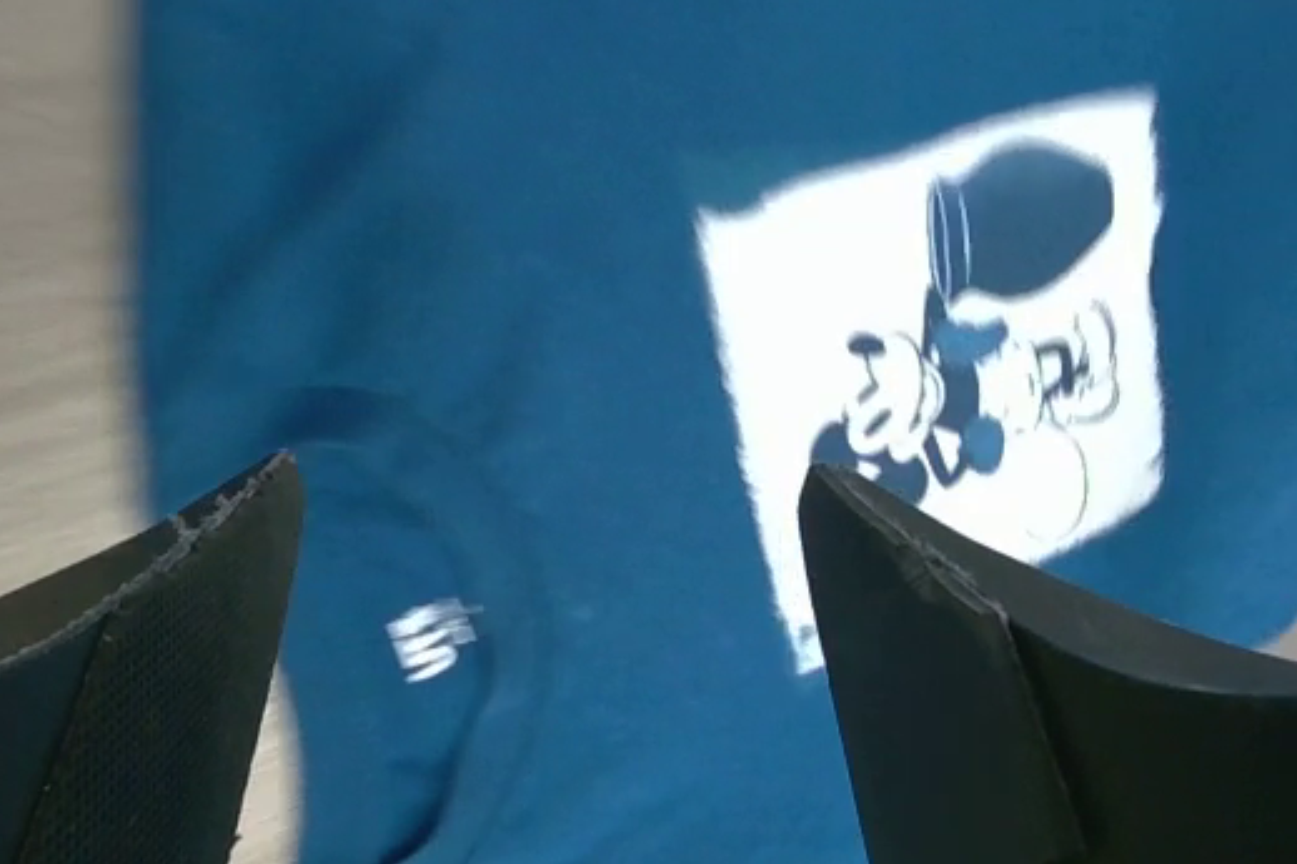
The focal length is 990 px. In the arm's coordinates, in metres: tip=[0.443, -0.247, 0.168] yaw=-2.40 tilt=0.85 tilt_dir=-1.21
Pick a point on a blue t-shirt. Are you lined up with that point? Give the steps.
Blue t-shirt: at (932, 159)
Going straight down, the gripper lands at: (365, 375)
Error right in the image ~ 0.204 m
Error up in the image ~ 0.069 m
Image right, in the arm's axes = (cos(yaw), sin(yaw)) = (cos(-2.40), sin(-2.40)) = (-0.737, -0.675)
Image up, in the arm's axes = (-sin(yaw), cos(yaw)) = (0.675, -0.737)
Move = error right * image right + error up * image up = 0.204 * (-0.737, -0.675) + 0.069 * (0.675, -0.737) = (-0.104, -0.189) m
Goal = tip + move = (0.443, -0.247) + (-0.104, -0.189) = (0.339, -0.436) m
Distance to move = sqrt((-0.104)**2 + (-0.189)**2) = 0.216 m
Lined up (within 0.02 m)? 0.216 >= 0.02, so no
